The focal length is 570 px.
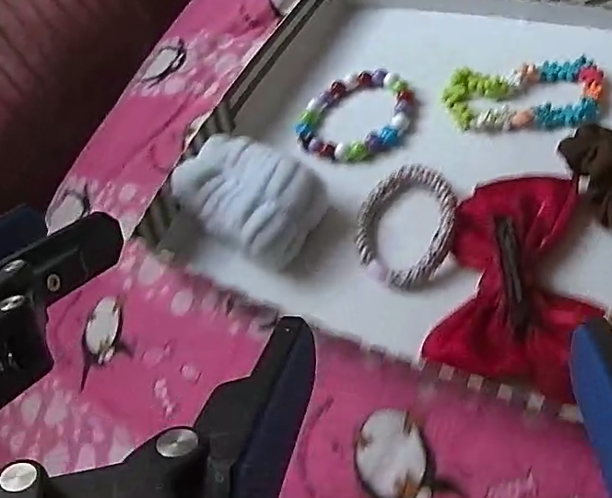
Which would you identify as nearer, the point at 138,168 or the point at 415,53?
the point at 415,53

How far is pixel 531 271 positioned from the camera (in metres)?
0.219

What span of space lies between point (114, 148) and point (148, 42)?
267 millimetres

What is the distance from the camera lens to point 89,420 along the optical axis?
297 millimetres

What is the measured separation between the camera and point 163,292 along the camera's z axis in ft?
1.052

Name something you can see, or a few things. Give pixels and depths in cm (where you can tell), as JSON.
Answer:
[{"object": "pale blue scrunchie", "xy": [254, 202], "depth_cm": 27.3}, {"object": "multicoloured bead bracelet", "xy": [358, 119]}, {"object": "green-and-blue bracelet", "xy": [522, 105]}, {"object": "red bow", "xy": [512, 280], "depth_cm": 21.5}, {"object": "striped hair ring", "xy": [408, 227]}]

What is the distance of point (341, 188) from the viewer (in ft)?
0.984

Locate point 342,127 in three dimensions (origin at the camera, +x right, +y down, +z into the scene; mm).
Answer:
(20, -69, 322)

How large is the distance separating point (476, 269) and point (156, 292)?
0.599ft

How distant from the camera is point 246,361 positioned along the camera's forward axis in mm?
274

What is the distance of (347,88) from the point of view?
0.334m

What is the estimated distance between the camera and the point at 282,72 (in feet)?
1.157

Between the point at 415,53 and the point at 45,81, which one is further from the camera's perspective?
the point at 45,81

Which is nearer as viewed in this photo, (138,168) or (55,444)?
(55,444)

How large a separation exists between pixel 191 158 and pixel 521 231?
0.185 meters

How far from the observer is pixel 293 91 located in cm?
35.4

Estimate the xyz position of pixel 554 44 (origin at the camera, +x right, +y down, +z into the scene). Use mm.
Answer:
(139, -116, 286)

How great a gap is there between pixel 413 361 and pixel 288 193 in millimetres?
106
